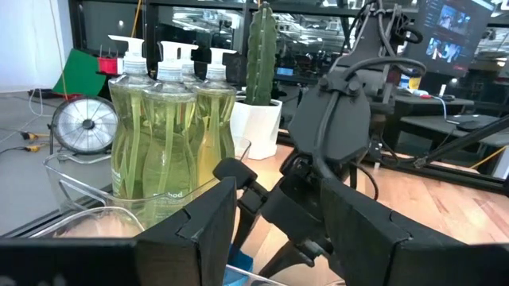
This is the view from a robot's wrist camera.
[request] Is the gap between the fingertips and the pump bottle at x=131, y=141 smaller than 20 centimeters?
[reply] nope
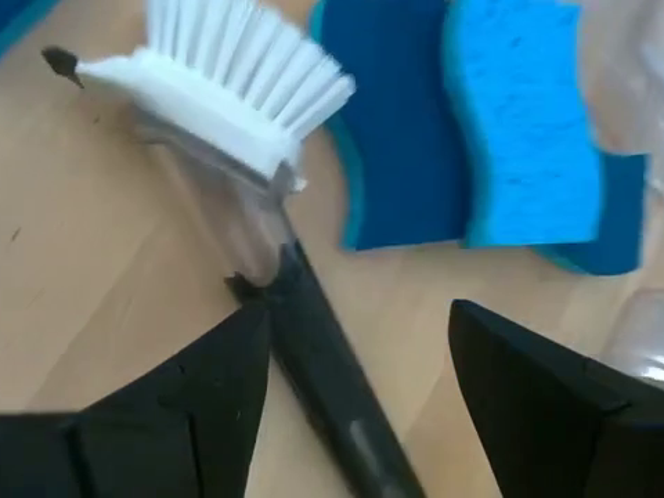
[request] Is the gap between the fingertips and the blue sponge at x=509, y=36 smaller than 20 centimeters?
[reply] yep
